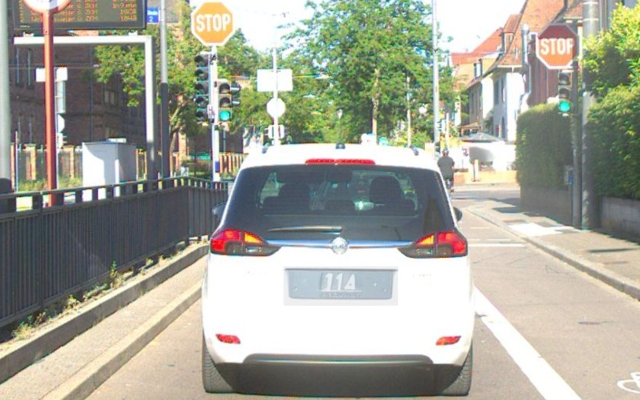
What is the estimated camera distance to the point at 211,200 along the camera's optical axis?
21.2 m

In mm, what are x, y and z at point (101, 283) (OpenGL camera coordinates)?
(-2154, -783, -12684)

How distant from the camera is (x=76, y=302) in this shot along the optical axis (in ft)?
36.2

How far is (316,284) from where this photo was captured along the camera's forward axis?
7.90m

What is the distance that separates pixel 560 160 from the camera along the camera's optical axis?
2988 centimetres

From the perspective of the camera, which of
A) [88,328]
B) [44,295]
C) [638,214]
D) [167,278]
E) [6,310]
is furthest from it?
[638,214]

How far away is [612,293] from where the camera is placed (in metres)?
14.8

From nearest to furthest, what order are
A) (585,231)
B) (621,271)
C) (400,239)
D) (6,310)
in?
(400,239) → (6,310) → (621,271) → (585,231)

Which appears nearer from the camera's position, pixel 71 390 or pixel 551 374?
pixel 71 390

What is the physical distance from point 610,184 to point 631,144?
2.08 meters

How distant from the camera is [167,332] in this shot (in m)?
11.5

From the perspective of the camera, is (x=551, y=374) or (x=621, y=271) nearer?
(x=551, y=374)

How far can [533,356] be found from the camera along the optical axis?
10203mm

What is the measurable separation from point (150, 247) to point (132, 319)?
338 cm

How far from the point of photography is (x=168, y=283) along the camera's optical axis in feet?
47.8

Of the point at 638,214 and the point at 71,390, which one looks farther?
the point at 638,214

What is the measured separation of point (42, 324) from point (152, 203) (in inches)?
217

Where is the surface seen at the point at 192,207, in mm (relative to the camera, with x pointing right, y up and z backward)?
(-1867, -95, -18796)

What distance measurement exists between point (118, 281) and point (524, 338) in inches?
168

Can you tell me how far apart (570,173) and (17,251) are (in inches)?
810

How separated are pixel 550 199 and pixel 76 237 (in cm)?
2214

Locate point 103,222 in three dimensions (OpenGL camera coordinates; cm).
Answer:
(-204, -20, -1207)

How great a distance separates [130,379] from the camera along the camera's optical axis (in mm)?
9100
